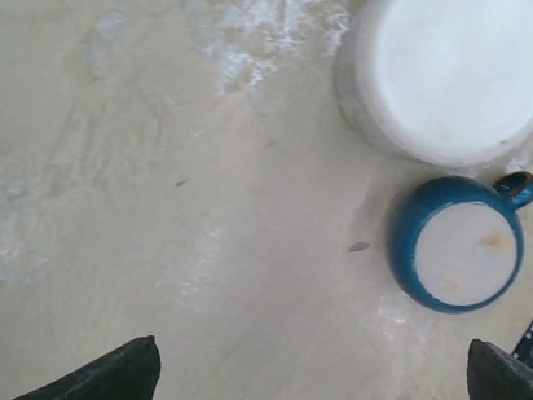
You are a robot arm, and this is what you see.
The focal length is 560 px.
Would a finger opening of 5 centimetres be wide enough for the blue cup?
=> No.
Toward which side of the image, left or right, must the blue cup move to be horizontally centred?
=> Left.
